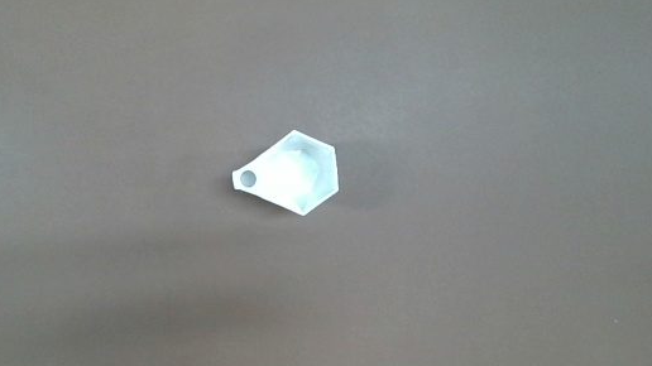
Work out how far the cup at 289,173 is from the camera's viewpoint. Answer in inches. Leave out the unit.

23.1

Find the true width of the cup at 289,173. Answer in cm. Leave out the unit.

10.2

